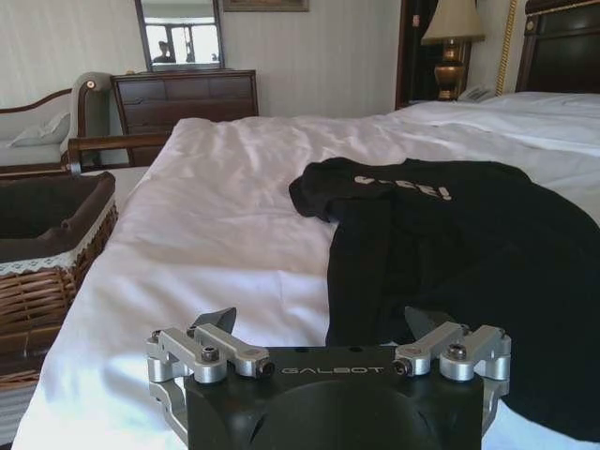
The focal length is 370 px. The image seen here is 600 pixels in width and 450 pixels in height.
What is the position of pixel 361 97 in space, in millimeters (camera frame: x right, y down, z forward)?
(628, -1378, 3824)

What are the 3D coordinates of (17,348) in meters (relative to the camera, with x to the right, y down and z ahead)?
(-0.279, 0.116, 0.362)

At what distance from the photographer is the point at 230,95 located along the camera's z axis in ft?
10.048

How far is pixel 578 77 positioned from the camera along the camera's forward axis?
1.927 metres

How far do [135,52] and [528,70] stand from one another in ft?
9.875

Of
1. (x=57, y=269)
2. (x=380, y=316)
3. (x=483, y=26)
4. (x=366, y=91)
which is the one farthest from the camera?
(x=366, y=91)

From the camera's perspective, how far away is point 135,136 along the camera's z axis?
175.1 centimetres

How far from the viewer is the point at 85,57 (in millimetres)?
3092

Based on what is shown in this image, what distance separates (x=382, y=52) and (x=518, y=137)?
3.045m

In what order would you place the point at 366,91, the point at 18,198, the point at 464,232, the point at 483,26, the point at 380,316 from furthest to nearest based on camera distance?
the point at 366,91 > the point at 483,26 > the point at 18,198 > the point at 464,232 > the point at 380,316

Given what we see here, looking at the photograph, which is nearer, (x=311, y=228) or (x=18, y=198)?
(x=311, y=228)

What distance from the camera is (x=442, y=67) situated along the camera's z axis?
262.6 centimetres

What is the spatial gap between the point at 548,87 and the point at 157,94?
2712mm

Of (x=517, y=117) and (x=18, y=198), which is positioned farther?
(x=517, y=117)

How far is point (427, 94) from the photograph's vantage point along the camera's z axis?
12.552 feet

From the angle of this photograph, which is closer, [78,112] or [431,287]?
[431,287]

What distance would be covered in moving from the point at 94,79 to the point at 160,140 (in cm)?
133.8

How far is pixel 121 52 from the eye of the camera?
3139 mm

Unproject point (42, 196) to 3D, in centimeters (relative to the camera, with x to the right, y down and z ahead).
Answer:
(-45.9, -6.1, 65.3)

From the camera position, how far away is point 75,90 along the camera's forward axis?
2586mm

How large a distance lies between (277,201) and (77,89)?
2634 mm

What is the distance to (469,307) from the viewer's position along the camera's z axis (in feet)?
1.139

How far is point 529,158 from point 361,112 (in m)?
3.212
